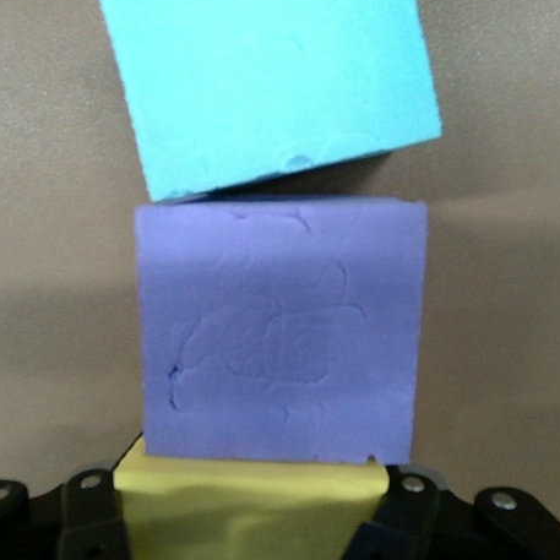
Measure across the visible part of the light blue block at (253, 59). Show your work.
True span ~ 6.0 cm
Edge pixels: (124, 87), (419, 24)
Span in the image = sqrt((419 - 124)**2 + (87 - 24)**2) = 302 px
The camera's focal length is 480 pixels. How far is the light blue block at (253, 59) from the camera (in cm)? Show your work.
Distance = focal length * true span / span in the image = 480 * 6.0 / 302 = 9.5 cm
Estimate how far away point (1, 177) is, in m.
0.155
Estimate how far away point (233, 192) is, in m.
0.141
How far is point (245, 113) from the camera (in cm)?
9.6
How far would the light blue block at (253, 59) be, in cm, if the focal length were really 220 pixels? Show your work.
Distance = focal length * true span / span in the image = 220 * 6.0 / 302 = 4.4 cm
